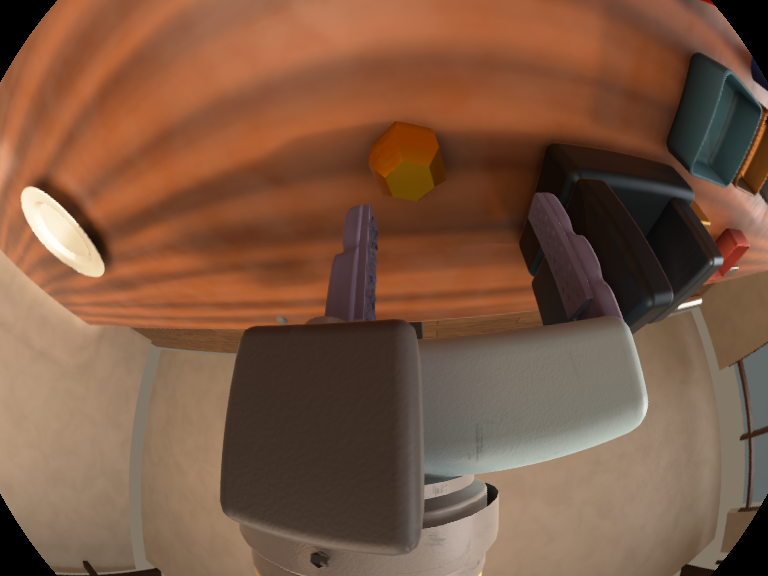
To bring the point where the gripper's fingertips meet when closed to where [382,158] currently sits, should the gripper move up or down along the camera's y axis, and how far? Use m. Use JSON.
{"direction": "up", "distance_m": 0.031}

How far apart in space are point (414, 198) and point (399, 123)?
4.3 centimetres

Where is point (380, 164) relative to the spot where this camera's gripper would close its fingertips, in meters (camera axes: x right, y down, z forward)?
(0.002, -0.028, 0.004)

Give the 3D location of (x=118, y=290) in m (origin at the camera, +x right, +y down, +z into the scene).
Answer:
(-0.441, 0.004, 0.276)

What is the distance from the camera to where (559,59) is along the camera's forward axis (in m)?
0.077

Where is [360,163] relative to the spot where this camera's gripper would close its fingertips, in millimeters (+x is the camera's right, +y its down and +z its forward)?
(-11, -43, 31)

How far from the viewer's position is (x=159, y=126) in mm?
102

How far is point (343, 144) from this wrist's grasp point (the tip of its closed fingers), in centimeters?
5.8

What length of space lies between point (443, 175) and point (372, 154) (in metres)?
0.039

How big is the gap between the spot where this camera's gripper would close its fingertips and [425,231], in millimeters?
89

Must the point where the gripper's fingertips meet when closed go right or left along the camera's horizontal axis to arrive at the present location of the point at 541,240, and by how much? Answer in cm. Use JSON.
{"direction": "right", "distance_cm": 7.2}

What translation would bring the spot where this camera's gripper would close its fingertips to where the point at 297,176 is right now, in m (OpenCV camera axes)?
(-0.052, -0.040, 0.037)

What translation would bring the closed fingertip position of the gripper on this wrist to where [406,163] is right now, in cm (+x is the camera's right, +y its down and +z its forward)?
(1.4, -2.6, -0.3)

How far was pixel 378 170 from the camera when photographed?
12.0 centimetres

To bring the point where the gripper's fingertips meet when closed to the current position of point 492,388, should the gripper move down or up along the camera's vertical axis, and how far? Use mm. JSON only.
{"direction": "down", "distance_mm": 53}

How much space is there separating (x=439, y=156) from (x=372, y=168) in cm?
3.4

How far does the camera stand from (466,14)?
0.223ft

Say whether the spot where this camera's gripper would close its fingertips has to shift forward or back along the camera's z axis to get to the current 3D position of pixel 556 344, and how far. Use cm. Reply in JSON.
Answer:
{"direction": "back", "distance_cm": 6.4}

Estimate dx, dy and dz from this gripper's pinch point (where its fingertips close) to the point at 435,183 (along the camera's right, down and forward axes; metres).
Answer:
(0.029, -0.020, 0.008)

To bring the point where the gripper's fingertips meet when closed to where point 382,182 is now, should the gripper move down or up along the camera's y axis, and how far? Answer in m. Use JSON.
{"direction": "up", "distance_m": 0.022}
